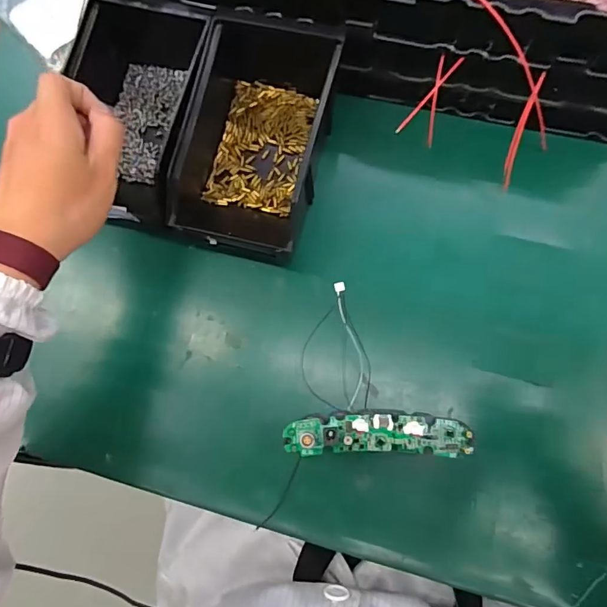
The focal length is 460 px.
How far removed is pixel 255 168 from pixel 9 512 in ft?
2.153

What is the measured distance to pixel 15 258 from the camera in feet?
0.894

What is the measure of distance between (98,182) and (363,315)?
0.223 meters

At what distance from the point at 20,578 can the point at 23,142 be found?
44.58 inches

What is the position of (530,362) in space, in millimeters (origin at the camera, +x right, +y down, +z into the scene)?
(187, 48, 382)

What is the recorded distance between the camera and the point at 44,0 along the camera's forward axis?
45.4cm

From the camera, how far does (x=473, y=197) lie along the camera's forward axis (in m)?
0.411

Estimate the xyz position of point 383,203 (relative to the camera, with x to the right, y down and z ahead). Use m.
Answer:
(0.071, -0.088, 0.411)

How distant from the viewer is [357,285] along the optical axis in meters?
0.394

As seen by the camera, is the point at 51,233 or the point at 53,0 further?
the point at 53,0

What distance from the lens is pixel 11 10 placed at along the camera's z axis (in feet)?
1.470

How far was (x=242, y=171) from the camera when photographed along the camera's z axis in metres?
0.418

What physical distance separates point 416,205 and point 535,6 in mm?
154

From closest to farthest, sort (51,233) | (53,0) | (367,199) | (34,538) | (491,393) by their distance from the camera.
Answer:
(51,233), (491,393), (367,199), (53,0), (34,538)

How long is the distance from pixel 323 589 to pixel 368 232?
295mm

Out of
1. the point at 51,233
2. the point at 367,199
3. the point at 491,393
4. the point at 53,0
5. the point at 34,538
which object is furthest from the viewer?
the point at 34,538

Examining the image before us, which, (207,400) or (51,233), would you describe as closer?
(51,233)

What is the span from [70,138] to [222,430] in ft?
0.796

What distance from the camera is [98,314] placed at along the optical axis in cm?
40.6

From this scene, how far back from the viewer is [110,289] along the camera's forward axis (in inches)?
16.09

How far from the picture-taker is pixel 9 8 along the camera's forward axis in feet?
1.472

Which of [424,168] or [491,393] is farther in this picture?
[424,168]

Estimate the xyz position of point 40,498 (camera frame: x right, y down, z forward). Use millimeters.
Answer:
(-424, 315, 723)
